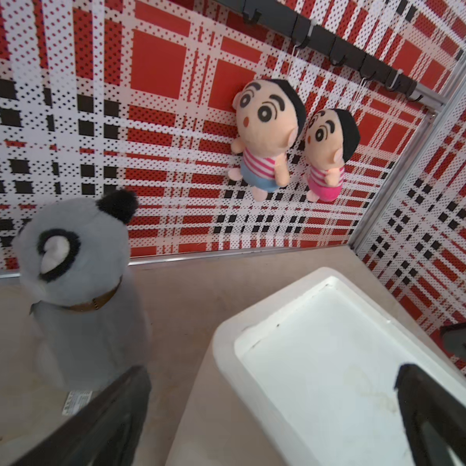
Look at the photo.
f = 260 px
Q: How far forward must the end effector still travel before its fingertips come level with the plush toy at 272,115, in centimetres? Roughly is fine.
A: approximately 35 cm
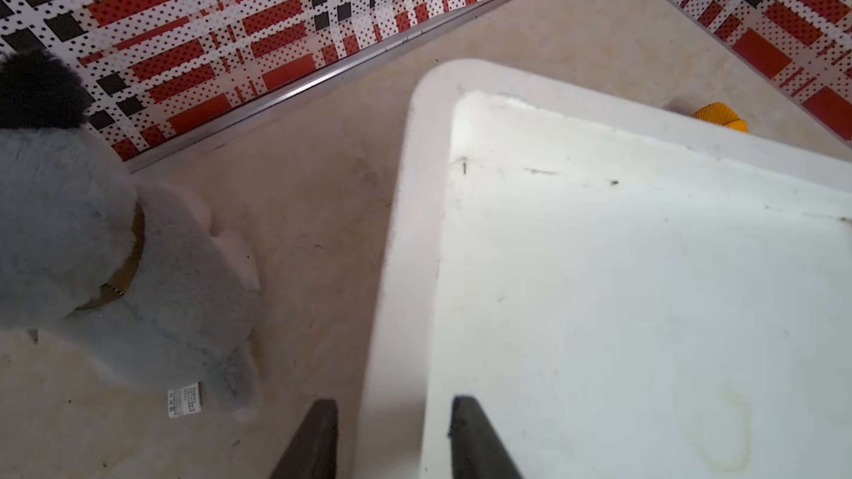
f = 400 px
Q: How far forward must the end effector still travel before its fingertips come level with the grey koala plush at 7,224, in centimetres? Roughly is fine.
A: approximately 10 cm
